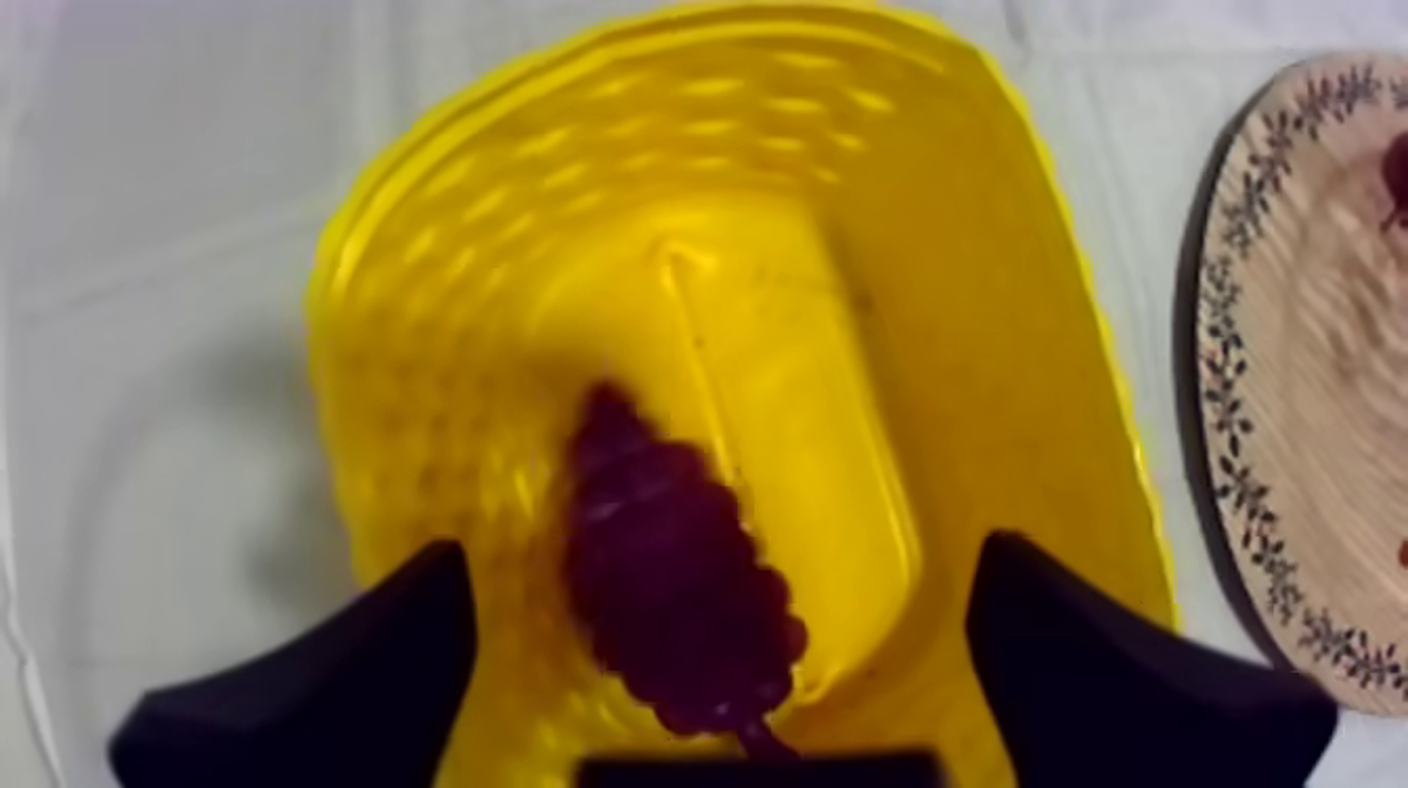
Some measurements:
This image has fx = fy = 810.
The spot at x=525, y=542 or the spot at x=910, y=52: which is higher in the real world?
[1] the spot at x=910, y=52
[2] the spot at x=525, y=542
[1]
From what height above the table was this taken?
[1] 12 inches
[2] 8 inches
[1]
